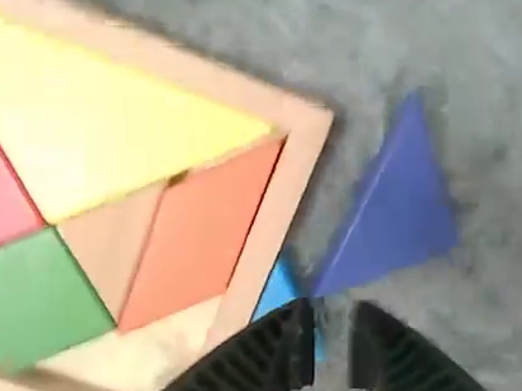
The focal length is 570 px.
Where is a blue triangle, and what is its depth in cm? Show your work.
Position in the image: (392, 208)
Edge pixels: (358, 190), (457, 239)
Apparent span = √((457 - 358)² + (239 - 190)²) = 110 px
Actual span ≈ 3.5 cm
Distance from the camera = focal length · actual span / apparent span = 570 · 3.5 / 110 = 18.1 cm
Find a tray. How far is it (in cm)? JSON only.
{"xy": [295, 177], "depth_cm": 16.8}
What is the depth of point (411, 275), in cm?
18.6
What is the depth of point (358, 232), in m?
0.18
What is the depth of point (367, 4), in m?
0.16
